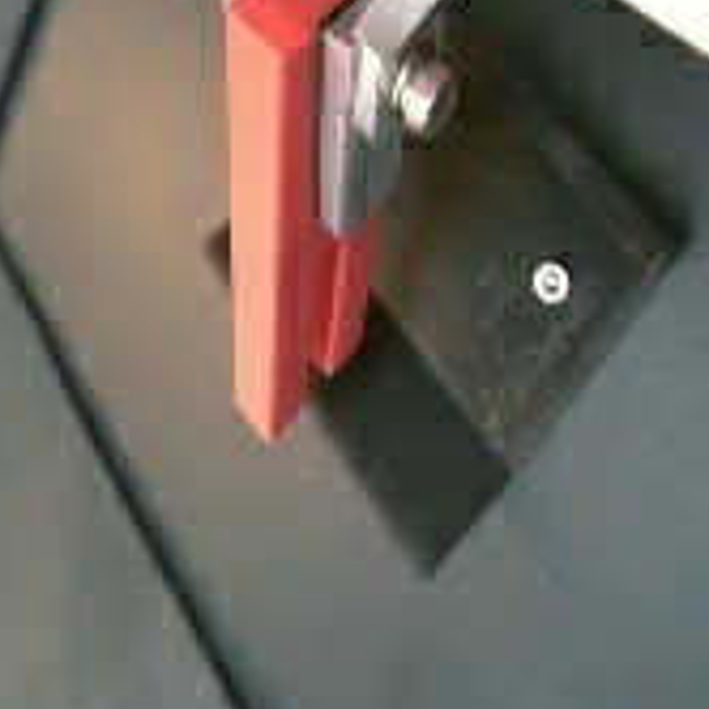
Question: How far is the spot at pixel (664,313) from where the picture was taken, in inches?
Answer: Roughly 8.3 in.

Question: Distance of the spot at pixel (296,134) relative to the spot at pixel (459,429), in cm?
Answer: Around 13.3 cm.

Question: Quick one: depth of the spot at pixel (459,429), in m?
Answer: It's roughly 0.235 m from the lens.

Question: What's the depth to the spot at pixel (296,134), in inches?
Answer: That's 4.7 in.

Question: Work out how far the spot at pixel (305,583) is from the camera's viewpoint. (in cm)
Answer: It's 28.4 cm away.

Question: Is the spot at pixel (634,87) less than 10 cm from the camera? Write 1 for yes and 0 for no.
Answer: 0

